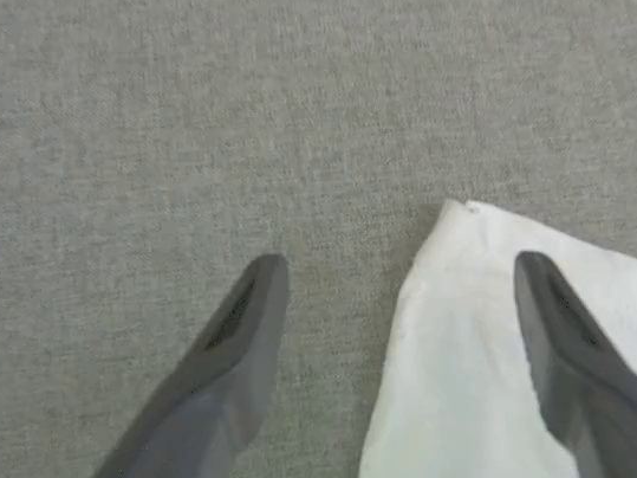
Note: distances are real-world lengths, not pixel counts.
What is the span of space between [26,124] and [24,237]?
0.091 feet

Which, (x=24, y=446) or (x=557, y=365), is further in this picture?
(x=24, y=446)

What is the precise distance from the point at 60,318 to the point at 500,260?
0.10 meters

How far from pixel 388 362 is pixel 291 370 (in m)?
0.02

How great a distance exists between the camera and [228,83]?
147 millimetres

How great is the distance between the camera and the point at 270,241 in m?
0.14

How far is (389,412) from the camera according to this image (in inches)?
5.24

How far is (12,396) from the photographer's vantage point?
0.455 ft

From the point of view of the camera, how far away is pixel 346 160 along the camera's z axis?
0.14 metres

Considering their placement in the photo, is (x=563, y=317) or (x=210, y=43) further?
(x=210, y=43)

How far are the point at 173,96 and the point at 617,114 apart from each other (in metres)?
0.11

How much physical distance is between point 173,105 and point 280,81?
0.03 metres

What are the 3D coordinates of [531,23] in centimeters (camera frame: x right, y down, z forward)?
(5.6, -5.7, 14.6)

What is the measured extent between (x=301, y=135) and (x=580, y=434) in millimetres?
96

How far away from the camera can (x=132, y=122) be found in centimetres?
14.6

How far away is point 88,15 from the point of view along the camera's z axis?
152 mm

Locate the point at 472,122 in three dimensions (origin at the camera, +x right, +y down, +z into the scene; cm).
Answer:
(3.9, -2.9, 14.2)

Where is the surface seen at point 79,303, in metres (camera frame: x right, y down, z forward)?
(-0.055, 0.015, 0.141)

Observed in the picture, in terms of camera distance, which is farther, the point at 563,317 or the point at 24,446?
the point at 24,446

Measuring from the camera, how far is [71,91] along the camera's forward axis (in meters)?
0.15

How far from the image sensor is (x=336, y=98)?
14.5 cm
